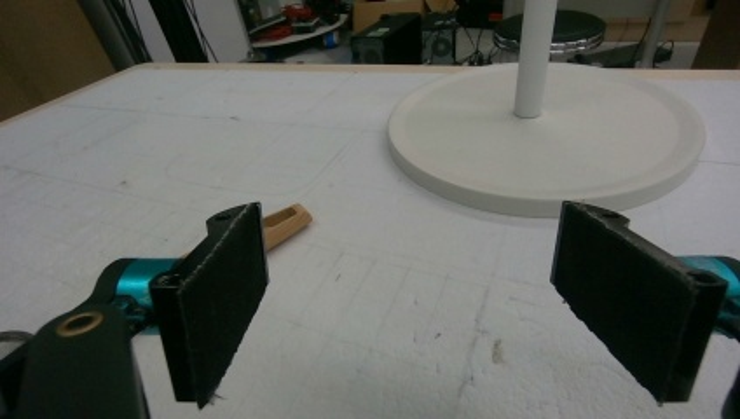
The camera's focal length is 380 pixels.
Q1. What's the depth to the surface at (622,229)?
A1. About 3.1 inches.

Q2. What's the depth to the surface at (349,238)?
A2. About 8.5 inches.

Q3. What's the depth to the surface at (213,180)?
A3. About 11.4 inches.

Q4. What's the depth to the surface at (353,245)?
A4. About 8.3 inches.

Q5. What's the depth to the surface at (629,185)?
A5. About 7.8 inches.

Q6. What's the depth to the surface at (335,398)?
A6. About 5.8 inches.

